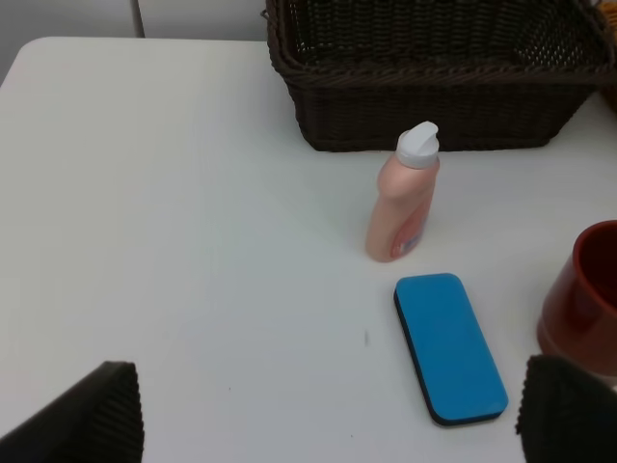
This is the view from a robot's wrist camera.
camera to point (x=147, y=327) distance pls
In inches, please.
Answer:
17 inches
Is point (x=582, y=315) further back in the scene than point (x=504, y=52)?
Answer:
No
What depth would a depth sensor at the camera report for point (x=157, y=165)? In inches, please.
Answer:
21 inches
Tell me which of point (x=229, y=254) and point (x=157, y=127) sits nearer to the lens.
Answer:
Point (x=229, y=254)
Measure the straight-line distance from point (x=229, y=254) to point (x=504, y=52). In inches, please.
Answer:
16 inches
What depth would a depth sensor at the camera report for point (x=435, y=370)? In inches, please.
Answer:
16 inches
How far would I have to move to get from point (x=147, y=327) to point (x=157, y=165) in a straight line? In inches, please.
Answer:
7 inches
